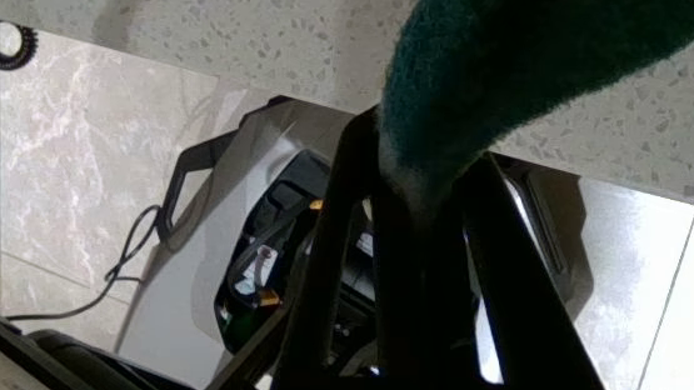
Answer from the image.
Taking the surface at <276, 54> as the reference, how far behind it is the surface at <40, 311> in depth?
4.3ft
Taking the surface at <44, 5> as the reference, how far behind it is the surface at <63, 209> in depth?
3.8ft
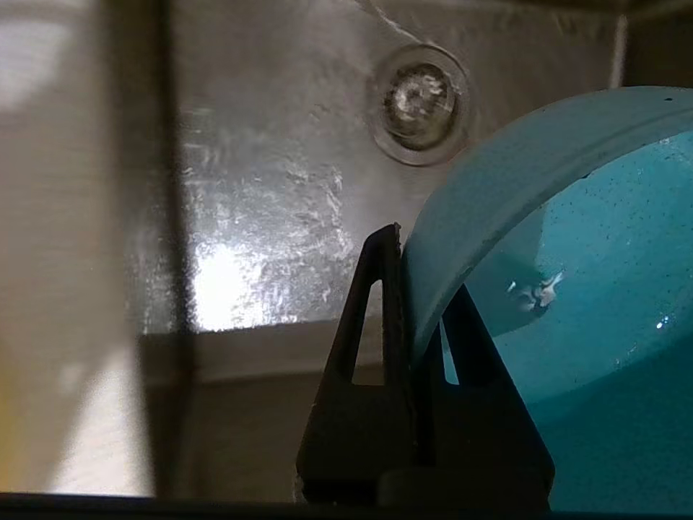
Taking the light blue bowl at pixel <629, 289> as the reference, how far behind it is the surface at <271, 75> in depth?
0.9ft
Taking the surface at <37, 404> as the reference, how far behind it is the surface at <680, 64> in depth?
0.7ft
